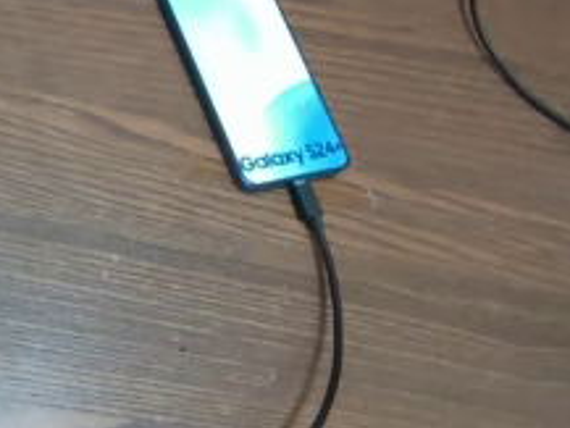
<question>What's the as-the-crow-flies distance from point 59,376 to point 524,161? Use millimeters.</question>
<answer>around 356 mm</answer>
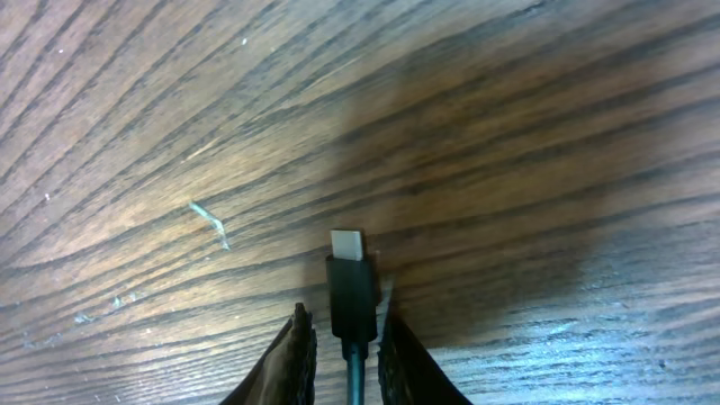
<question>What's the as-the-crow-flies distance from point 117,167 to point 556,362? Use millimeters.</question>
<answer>around 129 mm</answer>
